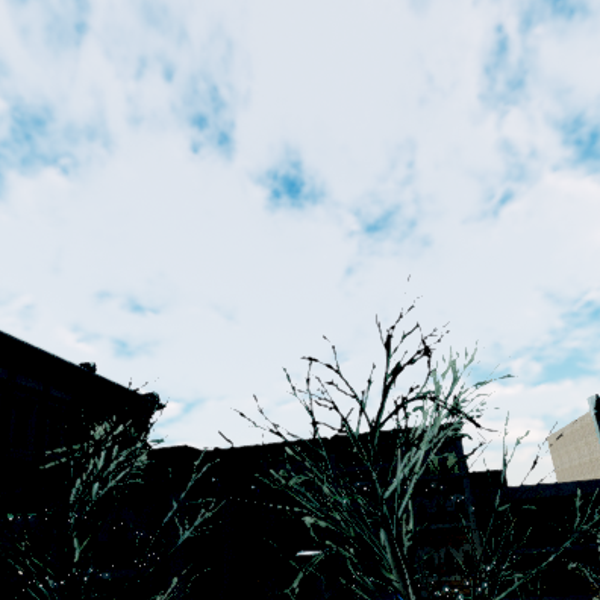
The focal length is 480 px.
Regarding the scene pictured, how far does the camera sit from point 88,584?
7.31 meters

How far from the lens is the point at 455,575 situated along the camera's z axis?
22.8m

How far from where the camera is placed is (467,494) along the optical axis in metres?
24.0

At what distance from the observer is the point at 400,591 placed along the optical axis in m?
5.73

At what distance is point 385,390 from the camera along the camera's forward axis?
581 centimetres

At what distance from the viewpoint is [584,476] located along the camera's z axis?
32.5 m

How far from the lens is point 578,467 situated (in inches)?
1319

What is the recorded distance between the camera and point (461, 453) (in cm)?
2499
